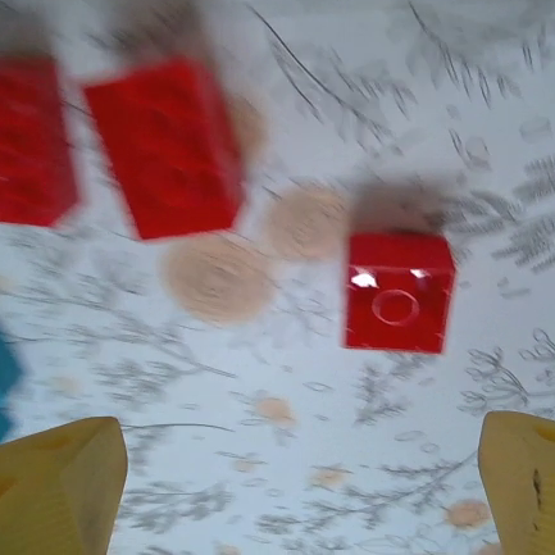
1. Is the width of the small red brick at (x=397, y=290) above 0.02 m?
yes
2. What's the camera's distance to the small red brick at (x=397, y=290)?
0.147 m
